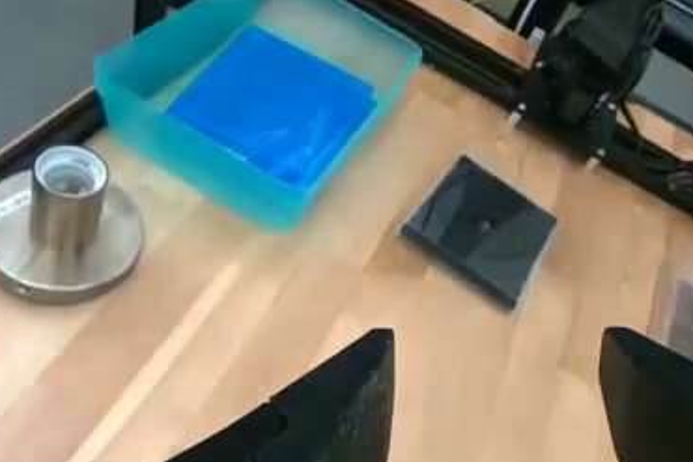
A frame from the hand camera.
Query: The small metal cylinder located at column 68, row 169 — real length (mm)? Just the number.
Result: 69
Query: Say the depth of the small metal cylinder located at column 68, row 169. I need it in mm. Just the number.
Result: 362
